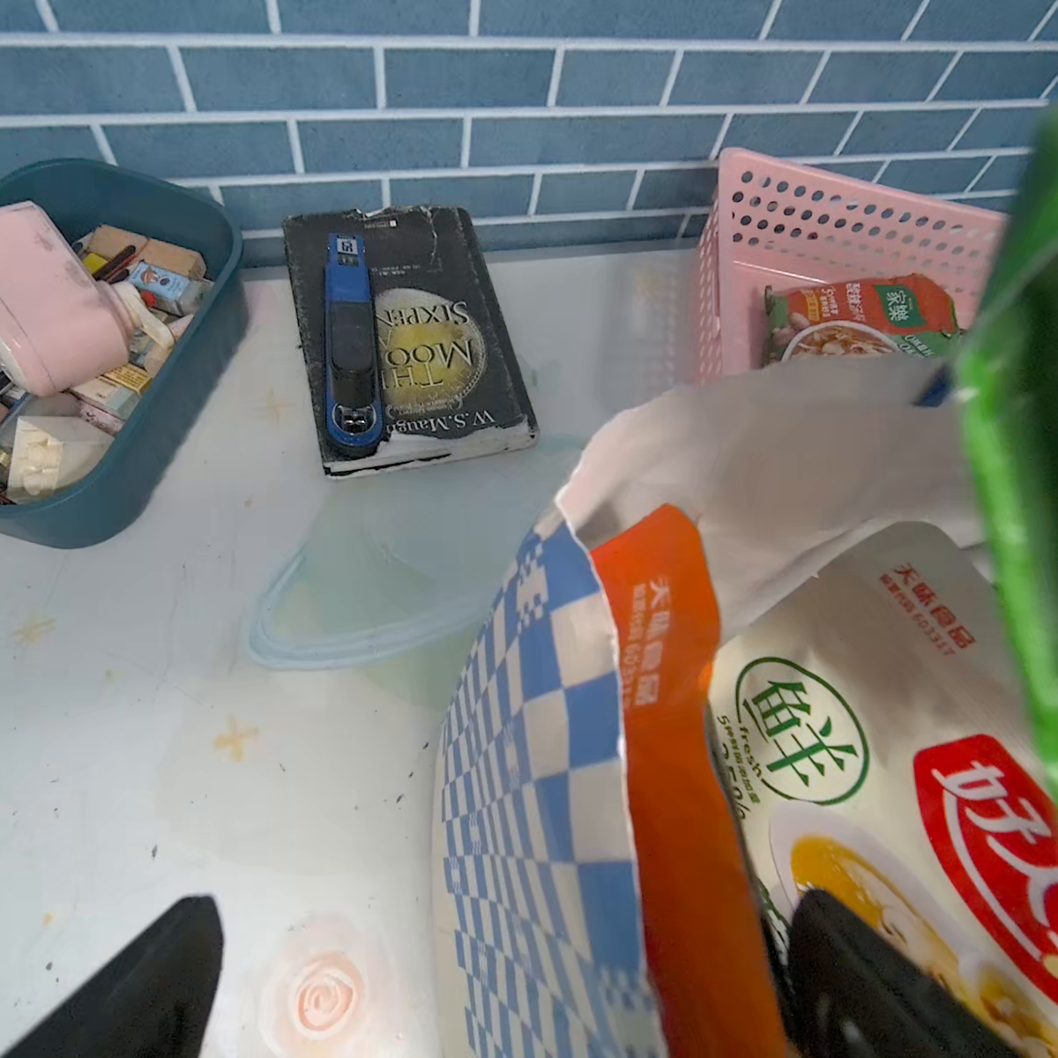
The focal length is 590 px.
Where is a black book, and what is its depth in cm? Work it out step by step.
Pixel: (453, 391)
Edges: (303, 351), (501, 315)
Apparent size = sqrt((501 - 303)^2 + (351 - 315)^2) = 201 px
True size: about 14.7 cm
Distance = focal length * true size / apparent size = 590 * 14.7 / 201 = 43.1 cm
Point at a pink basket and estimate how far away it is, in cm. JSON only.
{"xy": [800, 226], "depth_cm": 49.9}
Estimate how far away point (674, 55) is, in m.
0.42
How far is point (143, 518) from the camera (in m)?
0.37
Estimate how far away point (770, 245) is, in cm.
51.8
